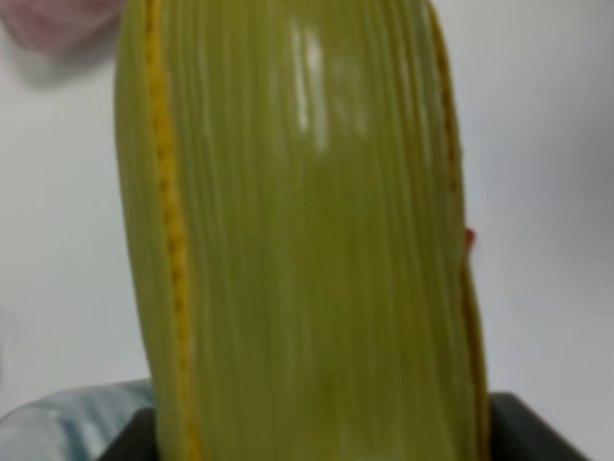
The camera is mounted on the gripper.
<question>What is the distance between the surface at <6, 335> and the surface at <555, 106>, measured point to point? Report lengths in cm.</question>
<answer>I get 28.1 centimetres.</answer>
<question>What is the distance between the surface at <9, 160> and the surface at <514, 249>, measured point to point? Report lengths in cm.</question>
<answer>I get 25.8 centimetres.</answer>
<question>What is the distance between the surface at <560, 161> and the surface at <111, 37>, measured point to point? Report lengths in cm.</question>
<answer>I get 22.7 centimetres.</answer>
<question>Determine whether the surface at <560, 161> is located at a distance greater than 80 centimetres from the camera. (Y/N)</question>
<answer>N</answer>
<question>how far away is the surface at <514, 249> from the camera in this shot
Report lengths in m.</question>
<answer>The camera is 0.329 metres from the surface at <514, 249>.</answer>
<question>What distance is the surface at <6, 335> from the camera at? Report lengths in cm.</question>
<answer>38.4 centimetres.</answer>
